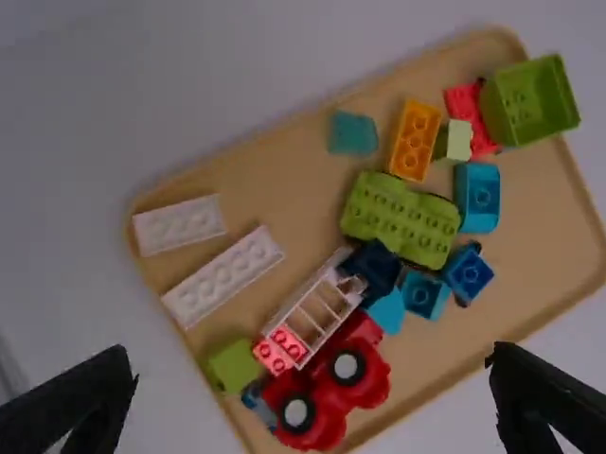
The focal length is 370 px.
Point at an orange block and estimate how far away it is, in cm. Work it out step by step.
Pixel: (419, 122)
Endpoints: (404, 178), (426, 104)
Size in the image = sqrt((426 - 404)**2 + (178 - 104)**2) = 77 px
Real size ~ 6.8 cm
Depth = focal length * real size / size in the image = 370 * 6.8 / 77 = 32.7 cm
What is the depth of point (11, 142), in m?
0.285
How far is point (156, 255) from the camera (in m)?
0.296
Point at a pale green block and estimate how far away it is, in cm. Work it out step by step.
Pixel: (453, 142)
Endpoints: (451, 161), (457, 120)
Size in the image = sqrt((457 - 451)**2 + (161 - 120)**2) = 41 px
Real size ~ 3.7 cm
Depth = focal length * real size / size in the image = 370 * 3.7 / 41 = 33.4 cm
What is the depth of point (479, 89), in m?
0.333
